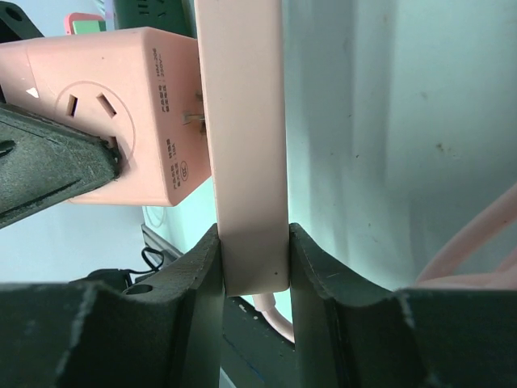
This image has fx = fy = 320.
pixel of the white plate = white plate not visible
strip position in the image = <243, 121>
